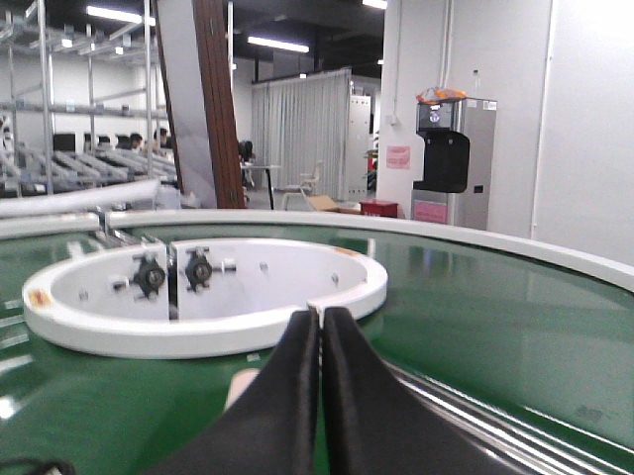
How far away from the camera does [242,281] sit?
118.2 cm

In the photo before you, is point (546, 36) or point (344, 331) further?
point (546, 36)

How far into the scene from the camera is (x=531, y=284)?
1.030m

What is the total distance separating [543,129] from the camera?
342.3 centimetres

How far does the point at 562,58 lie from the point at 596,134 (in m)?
0.565

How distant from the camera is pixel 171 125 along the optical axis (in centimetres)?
242.1

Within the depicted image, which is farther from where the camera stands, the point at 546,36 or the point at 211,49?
the point at 546,36

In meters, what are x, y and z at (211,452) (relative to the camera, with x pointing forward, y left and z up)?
(0.063, 0.014, -0.030)

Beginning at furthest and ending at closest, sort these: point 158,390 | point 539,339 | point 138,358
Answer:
point 539,339 > point 138,358 > point 158,390

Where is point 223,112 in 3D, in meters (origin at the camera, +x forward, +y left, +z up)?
(2.096, 0.403, 0.464)

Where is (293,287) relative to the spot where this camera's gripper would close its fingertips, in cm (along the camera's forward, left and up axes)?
(103.6, 5.6, -12.9)

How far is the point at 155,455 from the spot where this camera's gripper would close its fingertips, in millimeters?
395

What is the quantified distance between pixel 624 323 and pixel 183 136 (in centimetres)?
198.9

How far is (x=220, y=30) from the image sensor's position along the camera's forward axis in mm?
2058

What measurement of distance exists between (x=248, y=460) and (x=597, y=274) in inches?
47.19

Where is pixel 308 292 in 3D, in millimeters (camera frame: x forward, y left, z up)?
(1135, 21, -168)

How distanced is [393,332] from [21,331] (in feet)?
1.788

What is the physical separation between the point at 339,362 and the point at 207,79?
2099 millimetres

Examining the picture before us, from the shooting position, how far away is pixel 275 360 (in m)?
0.093

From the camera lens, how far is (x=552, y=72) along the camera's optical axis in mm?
3352

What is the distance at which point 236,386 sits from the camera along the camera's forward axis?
45.5cm

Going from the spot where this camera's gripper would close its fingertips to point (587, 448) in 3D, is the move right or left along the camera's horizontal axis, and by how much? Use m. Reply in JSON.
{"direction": "right", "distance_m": 0.256}

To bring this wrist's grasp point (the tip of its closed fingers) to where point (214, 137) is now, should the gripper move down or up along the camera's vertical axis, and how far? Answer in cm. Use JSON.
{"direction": "up", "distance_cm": 38.7}

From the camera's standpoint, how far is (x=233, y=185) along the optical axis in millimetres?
2157

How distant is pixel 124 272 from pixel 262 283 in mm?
313

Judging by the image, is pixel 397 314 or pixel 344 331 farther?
pixel 397 314

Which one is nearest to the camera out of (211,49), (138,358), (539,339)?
(138,358)
